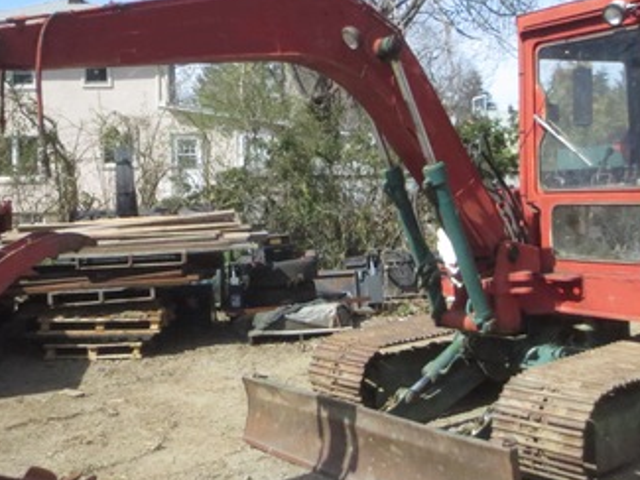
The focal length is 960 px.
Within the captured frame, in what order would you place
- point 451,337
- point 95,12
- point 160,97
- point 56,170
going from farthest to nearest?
point 160,97
point 56,170
point 451,337
point 95,12

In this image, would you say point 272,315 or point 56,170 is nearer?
point 272,315

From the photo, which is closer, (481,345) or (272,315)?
(481,345)

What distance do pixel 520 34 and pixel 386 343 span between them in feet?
7.16

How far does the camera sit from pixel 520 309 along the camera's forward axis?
591cm

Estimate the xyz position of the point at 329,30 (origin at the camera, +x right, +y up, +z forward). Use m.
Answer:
(0.05, 1.11, 5.07)

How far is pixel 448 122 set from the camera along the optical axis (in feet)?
18.3

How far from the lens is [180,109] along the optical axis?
15754mm

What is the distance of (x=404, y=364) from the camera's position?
259 inches

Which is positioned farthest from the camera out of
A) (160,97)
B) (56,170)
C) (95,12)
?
(160,97)

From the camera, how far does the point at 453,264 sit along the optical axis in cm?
580

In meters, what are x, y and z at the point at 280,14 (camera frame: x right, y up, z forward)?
(-0.20, 1.15, 4.89)

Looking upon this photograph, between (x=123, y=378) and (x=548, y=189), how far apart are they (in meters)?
4.51

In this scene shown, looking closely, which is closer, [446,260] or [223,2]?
[223,2]

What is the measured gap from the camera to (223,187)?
13754 millimetres

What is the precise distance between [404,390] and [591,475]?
148cm

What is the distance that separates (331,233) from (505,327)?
24.9 ft

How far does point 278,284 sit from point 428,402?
4549 millimetres

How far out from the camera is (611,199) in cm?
546

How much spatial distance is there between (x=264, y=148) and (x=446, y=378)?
8015mm

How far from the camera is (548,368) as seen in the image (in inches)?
206

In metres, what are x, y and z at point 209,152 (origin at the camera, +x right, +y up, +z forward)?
(-1.71, 1.36, 14.86)

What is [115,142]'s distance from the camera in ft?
49.9
